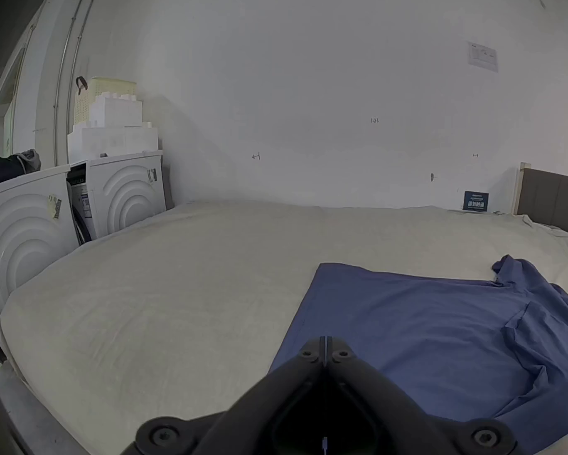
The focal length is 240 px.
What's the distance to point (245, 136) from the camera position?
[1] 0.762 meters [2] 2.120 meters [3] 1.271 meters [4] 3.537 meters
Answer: [3]
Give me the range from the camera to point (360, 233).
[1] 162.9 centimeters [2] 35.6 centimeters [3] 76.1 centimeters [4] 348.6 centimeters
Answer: [3]
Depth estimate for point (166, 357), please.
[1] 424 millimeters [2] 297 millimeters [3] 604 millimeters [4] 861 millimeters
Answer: [2]
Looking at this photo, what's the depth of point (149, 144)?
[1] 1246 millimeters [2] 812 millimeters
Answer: [1]
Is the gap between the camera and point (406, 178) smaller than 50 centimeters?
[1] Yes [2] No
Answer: [2]
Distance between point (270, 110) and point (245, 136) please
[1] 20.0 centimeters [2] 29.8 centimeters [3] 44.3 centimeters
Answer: [1]
